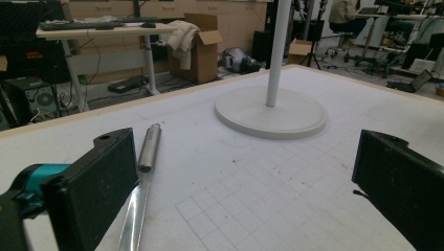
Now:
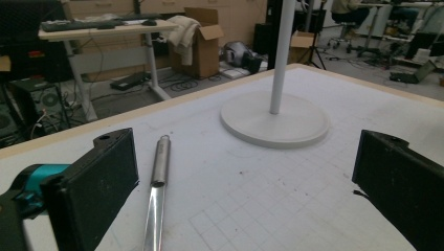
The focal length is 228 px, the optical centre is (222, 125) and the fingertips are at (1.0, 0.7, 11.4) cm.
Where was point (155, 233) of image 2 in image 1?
[136, 218]
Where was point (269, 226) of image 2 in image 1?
[262, 213]
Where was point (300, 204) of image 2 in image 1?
[295, 192]
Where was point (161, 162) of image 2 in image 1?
[150, 148]
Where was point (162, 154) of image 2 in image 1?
[151, 140]
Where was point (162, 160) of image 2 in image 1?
[151, 146]
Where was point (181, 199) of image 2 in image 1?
[168, 185]
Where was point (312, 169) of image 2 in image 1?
[309, 160]
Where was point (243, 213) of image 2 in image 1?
[234, 201]
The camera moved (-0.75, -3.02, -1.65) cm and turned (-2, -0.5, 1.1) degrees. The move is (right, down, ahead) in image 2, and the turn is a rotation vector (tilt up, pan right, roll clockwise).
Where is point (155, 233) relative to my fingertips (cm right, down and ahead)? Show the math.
Same point in image 1: (136, 218)
Lens distortion: small
Without the rotation = (136, 218) rotated by (2, 0.5, -1.1) degrees = (141, 210)
Shift in y = 210 - 233 = -23 px
Pixels from centre = 210 - 125 = 85 px
Depth = (focal length * move down - pixels from centre * move ahead) / shift = (228 * (-3.02) - 85 * (-1.65)) / (-23) = (-688.56 - (-140.25)) / (-23) = -548.31 / (-23) = 23.8 cm
Right of the camera = (x - centre x) * depth / focal length = (155 - 222) * 23.8 / 228 = -7.0 cm
Down from the camera = (y - centre y) * depth / focal length = (233 - 125) * 23.8 / 228 = 11.3 cm
Offset = (right, down, depth) - fingertips = (-7.0, 11.3, 23.8) - (1.0, 0.7, 11.4) = (-8.0, 10.6, 12.4) cm
Between the fingers? no
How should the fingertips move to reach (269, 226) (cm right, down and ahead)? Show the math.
Same point in image 1: (262, 213)
Lens distortion: small
Without the rotation = (262, 213) rotated by (2, 0.5, -1.1) degrees = (265, 203)
Shift in y = 203 - 226 = -23 px
Pixels from centre = 203 - 125 = 78 px
Depth = (focal length * move down - pixels from centre * move ahead) / shift = (228 * (-3.02) - 78 * (-1.65)) / (-23) = (-688.56 - (-128.7)) / (-23) = -559.86 / (-23) = 24.3 cm
Right of the camera = (x - centre x) * depth / focal length = (269 - 222) * 24.3 / 228 = 5.0 cm
Down from the camera = (y - centre y) * depth / focal length = (226 - 125) * 24.3 / 228 = 10.8 cm
Offset = (right, down, depth) - fingertips = (5.0, 10.8, 24.3) - (1.0, 0.7, 11.4) = (4.0, 10.1, 12.9) cm
Between the fingers? no
